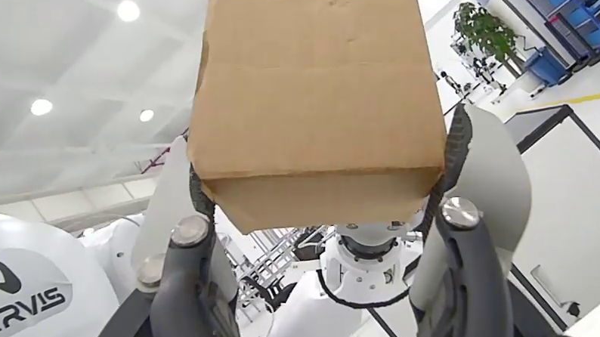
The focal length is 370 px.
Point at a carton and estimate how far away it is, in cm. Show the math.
Pixel: (317, 90)
Edge pixels: (193, 112), (440, 103)
Apparent size = √((440 − 193)² + (112 − 103)²) = 247 px
True size ≈ 7.7 cm
Distance = focal length × true size / apparent size = 370 × 7.7 / 247 = 11.5 cm
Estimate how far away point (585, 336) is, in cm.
57.8
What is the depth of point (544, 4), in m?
4.68
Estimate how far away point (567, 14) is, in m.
4.55
